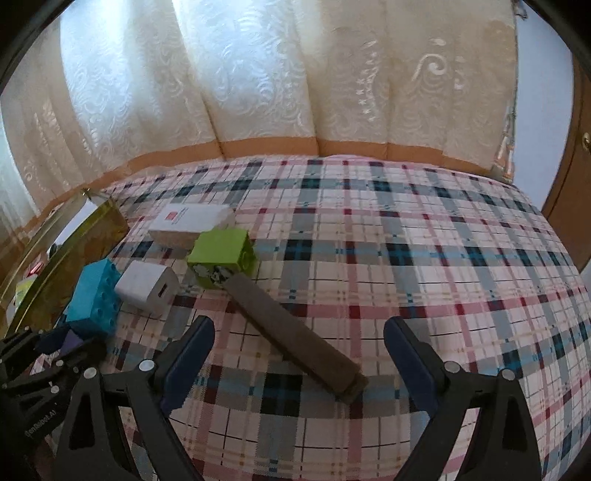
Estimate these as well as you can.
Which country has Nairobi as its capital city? Kenya.
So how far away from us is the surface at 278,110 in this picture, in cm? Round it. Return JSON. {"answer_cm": 26}
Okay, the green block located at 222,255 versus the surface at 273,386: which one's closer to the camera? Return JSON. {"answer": "surface at 273,386"}
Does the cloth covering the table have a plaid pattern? Yes, it does.
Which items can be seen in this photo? The photo shows a long brown bar, several small boxes or blocks, a gold-coloured container, a plaid tablecloth, a curtain, part of a door and black gripper fingers.
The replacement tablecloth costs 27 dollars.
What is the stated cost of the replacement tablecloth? The replacement tablecloth costs 27 dollars.
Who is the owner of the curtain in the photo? The photo cannot show that.
